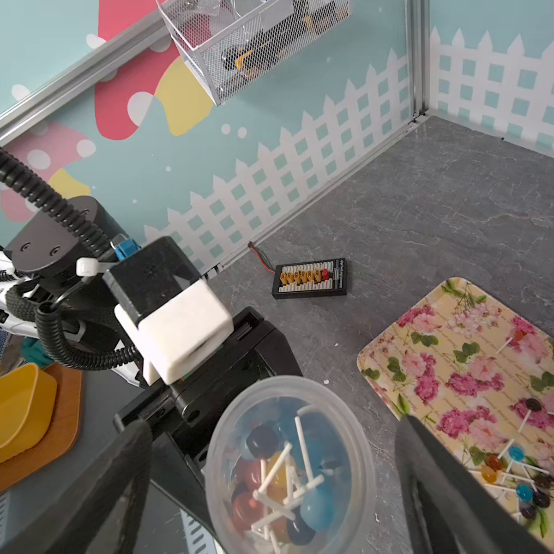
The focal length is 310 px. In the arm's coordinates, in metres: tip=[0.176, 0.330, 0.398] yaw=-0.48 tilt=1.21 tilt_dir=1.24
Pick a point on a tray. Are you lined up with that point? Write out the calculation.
Tray: at (451, 364)
Spot straight below the gripper: (280, 452)
Error right in the image ≈ 0.125 m
Error up in the image ≈ 0.169 m
Image right, in the arm's axes = (cos(yaw), sin(yaw)) = (cos(-0.48), sin(-0.48)) = (0.887, -0.462)
Image up, in the arm's axes = (-sin(yaw), cos(yaw)) = (0.462, 0.887)
Move = error right · image right + error up · image up = 0.125 · (0.887, -0.462) + 0.169 · (0.462, 0.887) = (0.189, 0.092) m
Target = tip + move = (0.176, 0.330) + (0.189, 0.092) = (0.365, 0.422) m
Length of the move = √(0.189² + 0.092²) = 0.210 m
Lined up (within 0.02 m)? 0.210 ≥ 0.02, so no
